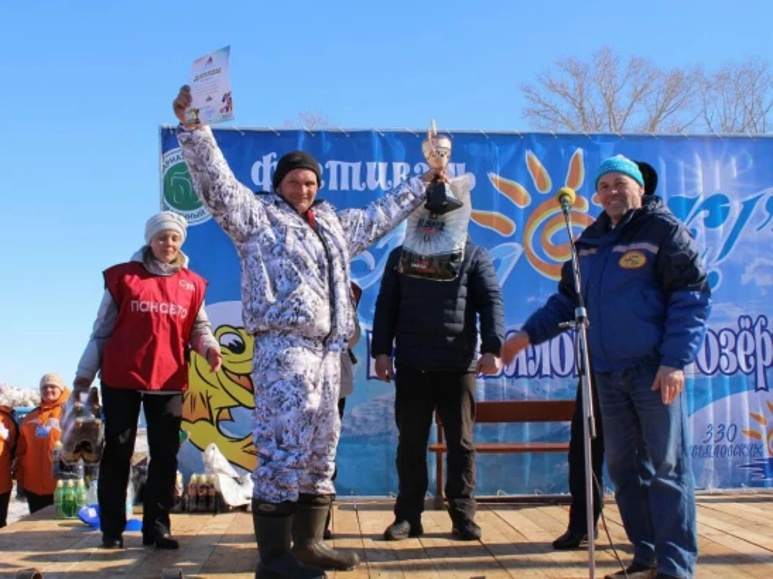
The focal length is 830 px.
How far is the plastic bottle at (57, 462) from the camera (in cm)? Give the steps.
Opposite edges: (57, 441), (58, 480)
Real size ≈ 26.8 cm
Size in the image = √((58 − 57)² + (480 − 441)²) = 39 px
Distance = focal length × real size ÷ size in the image = 830 × 26.8 ÷ 39 = 570.4 cm
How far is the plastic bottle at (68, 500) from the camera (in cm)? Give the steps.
Opposite edges: (70, 479), (70, 517)
Real size ≈ 23.4 cm
Size in the image = 517 − 479 = 38 px
Distance = focal length × real size ÷ size in the image = 830 × 23.4 ÷ 38 = 511.1 cm
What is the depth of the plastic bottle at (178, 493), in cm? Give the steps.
Opposite edges: (180, 471), (177, 512)
Real size ≈ 26.6 cm
Size in the image = √((180 − 177)² + (512 − 471)²) = 41 px
Distance = focal length × real size ÷ size in the image = 830 × 26.6 ÷ 41 = 538.5 cm
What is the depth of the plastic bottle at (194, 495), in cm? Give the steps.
Opposite edges: (194, 473), (191, 512)
Real size ≈ 24.8 cm
Size in the image = √((194 − 191)² + (512 − 473)²) = 39 px
Distance = focal length × real size ÷ size in the image = 830 × 24.8 ÷ 39 = 527.8 cm
